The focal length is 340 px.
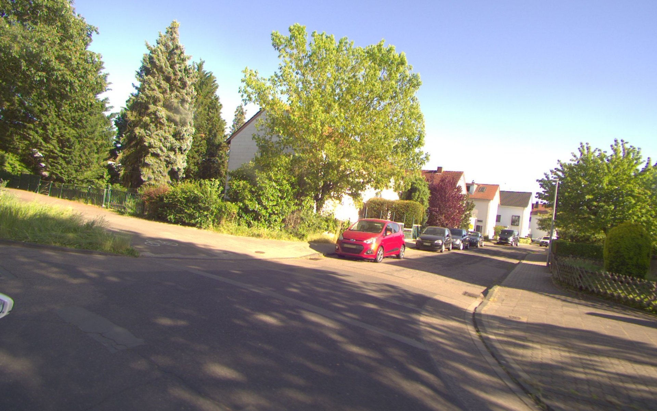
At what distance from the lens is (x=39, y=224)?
27.5 feet

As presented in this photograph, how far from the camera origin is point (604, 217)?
65.4ft

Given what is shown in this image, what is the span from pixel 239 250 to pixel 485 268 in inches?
418

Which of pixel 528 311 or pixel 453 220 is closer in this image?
pixel 528 311

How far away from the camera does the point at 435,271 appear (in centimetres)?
1179

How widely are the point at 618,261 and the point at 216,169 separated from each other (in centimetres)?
3576

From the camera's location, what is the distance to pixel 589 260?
699 inches

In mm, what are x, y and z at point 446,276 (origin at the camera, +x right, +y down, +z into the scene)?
(3711, 1918, 10804)

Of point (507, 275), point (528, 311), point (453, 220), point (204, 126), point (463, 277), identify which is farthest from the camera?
point (204, 126)

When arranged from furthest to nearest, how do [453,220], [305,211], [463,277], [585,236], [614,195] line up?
[453,220]
[585,236]
[614,195]
[305,211]
[463,277]

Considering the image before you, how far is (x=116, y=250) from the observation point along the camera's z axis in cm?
805

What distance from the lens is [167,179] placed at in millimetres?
29837

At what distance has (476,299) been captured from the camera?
836 cm

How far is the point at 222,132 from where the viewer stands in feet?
139

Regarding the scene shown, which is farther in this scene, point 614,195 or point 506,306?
point 614,195

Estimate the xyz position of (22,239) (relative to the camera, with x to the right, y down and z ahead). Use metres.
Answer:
(-6.91, 0.55, 7.58)

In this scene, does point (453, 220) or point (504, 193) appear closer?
point (453, 220)

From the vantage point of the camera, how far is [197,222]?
13915 mm

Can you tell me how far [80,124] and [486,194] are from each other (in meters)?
54.8

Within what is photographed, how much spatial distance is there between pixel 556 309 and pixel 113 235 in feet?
38.0

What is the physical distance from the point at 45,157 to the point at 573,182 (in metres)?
37.2

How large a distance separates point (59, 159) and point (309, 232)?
18745 mm

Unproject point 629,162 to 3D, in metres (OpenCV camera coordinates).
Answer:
(18.85, -3.14, 21.23)
